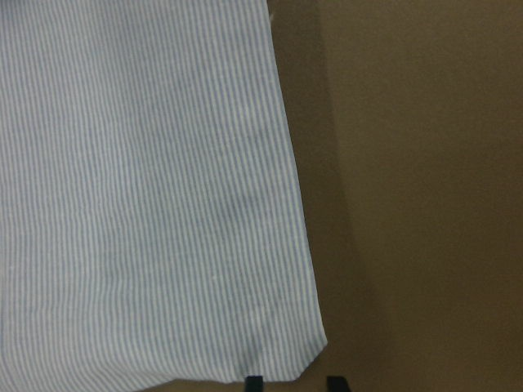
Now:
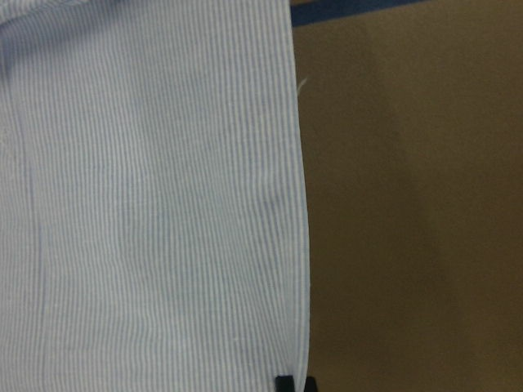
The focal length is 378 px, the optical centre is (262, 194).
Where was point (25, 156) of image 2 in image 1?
out of view
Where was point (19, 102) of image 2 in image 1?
out of view
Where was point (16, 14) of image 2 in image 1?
out of view
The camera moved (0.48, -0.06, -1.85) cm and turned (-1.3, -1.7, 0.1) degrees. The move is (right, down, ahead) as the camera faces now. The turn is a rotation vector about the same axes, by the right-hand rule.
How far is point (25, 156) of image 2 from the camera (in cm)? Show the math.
Same point in image 1: out of view, so can't triangulate
Depth by eye ≈ 21.3 cm
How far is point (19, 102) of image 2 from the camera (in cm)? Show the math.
Same point in image 1: out of view, so can't triangulate
Depth by eye ≈ 21.2 cm
